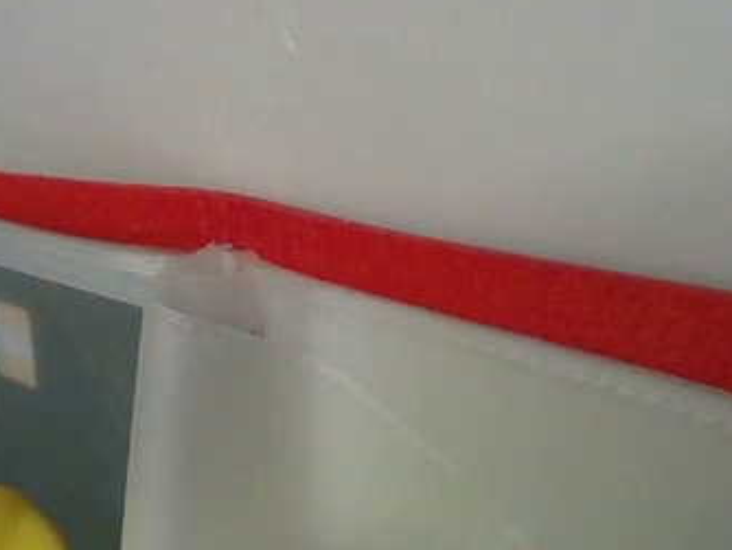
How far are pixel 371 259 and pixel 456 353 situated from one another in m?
0.01

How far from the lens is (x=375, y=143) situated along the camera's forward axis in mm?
85

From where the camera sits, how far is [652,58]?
0.07 meters

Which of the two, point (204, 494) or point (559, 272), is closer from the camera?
point (559, 272)

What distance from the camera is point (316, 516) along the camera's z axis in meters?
0.09

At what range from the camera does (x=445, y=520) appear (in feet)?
0.26

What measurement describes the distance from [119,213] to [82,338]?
0.054 feet

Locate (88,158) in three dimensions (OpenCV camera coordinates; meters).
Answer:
(-0.040, -0.017, 0.122)

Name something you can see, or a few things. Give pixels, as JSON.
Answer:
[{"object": "clear sleeve", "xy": [522, 483]}]

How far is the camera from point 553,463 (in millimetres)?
72

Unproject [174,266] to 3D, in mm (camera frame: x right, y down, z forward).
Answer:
(-20, -1, 89)

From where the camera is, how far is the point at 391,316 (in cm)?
8.0

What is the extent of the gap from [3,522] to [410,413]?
5.0 cm

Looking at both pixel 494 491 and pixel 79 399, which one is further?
pixel 79 399

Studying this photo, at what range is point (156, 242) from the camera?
9.9 cm

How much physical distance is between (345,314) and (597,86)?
0.03 m

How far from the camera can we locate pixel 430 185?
8.1 centimetres

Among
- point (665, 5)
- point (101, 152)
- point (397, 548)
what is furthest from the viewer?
point (101, 152)
